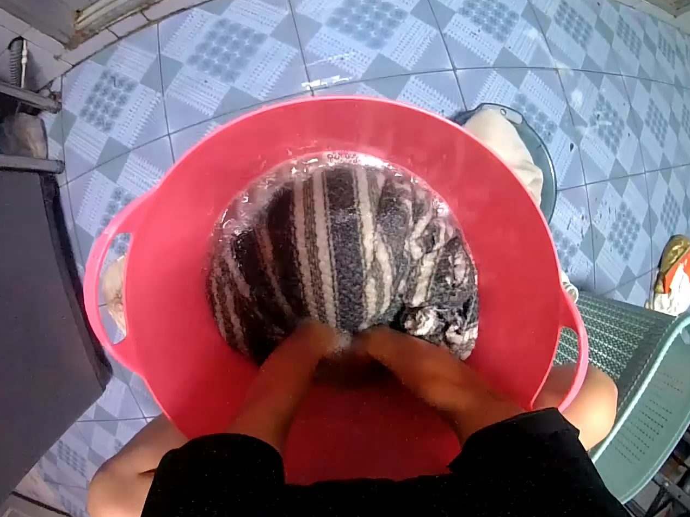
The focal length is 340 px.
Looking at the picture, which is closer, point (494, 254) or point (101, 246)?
point (101, 246)

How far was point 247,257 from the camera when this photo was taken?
434 millimetres

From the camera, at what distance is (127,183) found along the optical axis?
0.58 meters

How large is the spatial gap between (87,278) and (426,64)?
0.67 m

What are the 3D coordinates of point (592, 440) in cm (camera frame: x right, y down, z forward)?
(28.6, 20.9, 26.5)

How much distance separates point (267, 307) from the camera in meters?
0.45

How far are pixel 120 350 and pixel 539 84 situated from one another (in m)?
0.89

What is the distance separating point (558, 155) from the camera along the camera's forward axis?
2.062ft

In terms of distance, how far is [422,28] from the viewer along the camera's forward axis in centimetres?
57.4

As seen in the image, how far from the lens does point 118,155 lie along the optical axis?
1.884 ft

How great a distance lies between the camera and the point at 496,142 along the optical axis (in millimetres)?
453

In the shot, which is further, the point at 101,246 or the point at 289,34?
the point at 289,34

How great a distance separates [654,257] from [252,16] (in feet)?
4.14

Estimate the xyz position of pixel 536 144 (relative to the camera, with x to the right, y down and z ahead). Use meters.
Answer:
(0.363, -0.218, 0.538)

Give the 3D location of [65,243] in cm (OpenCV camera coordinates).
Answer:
(-62.7, -3.6, 55.7)

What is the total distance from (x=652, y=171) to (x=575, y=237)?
0.43 meters

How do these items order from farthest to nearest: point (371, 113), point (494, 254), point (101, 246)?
point (371, 113) → point (494, 254) → point (101, 246)

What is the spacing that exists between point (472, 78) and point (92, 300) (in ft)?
2.42

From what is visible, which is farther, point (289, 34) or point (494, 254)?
point (289, 34)

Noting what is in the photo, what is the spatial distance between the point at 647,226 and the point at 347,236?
94.1 centimetres

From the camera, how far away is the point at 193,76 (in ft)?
1.84

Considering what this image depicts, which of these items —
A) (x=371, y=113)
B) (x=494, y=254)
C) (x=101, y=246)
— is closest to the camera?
(x=101, y=246)

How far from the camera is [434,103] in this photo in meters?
0.60
